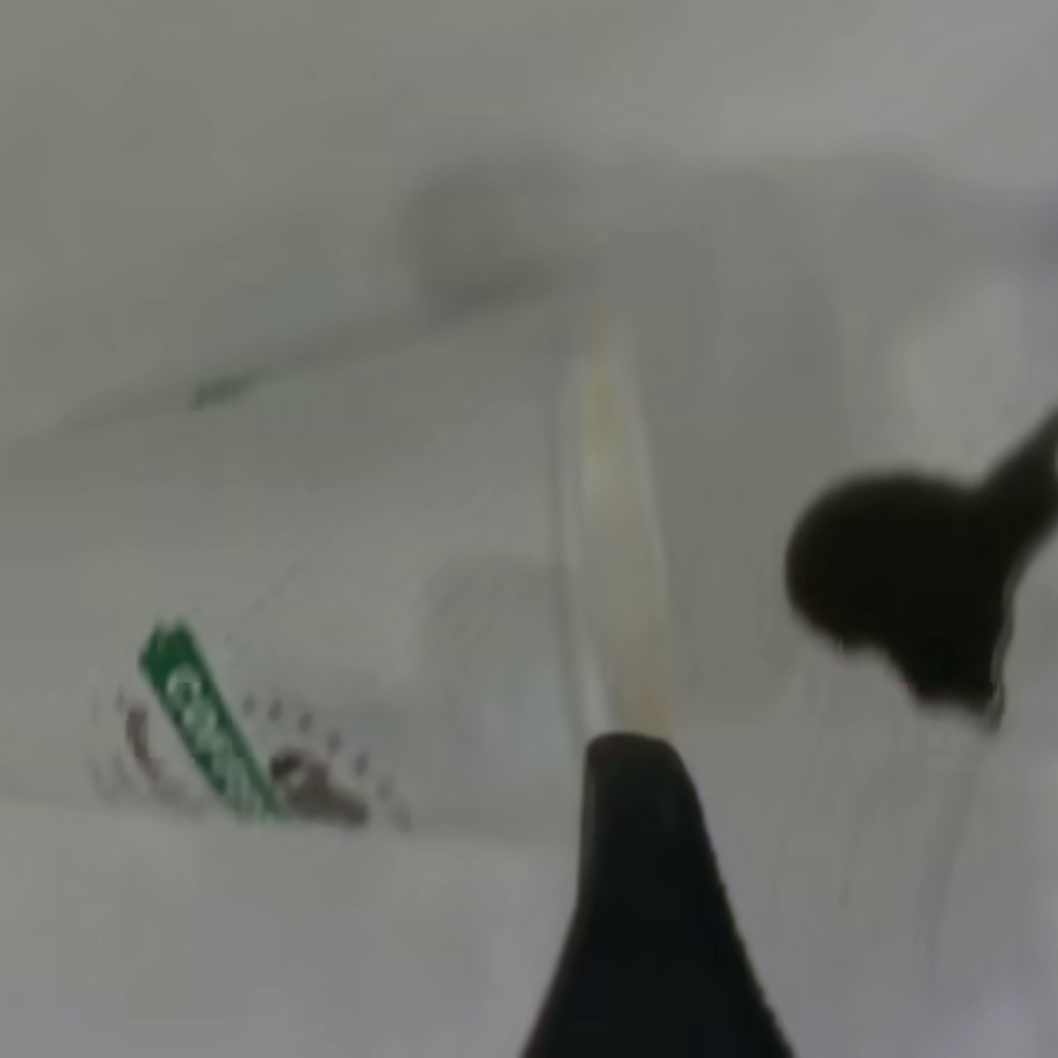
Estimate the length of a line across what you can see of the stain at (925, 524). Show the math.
True size ≈ 3.8 cm
Edges: (825, 492), (1030, 559)
Size in the image = √((1030 - 825)² + (559 - 492)²) = 216 px
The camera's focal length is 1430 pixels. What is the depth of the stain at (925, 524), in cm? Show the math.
Distance = focal length · true size / size in the image = 1430 · 3.8 / 216 = 25.2 cm
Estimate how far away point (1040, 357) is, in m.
0.260
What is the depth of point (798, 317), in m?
0.265
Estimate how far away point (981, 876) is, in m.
0.271
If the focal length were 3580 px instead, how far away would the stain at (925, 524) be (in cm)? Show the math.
Distance = focal length · true size / size in the image = 3580 · 3.8 / 216 = 63.0 cm
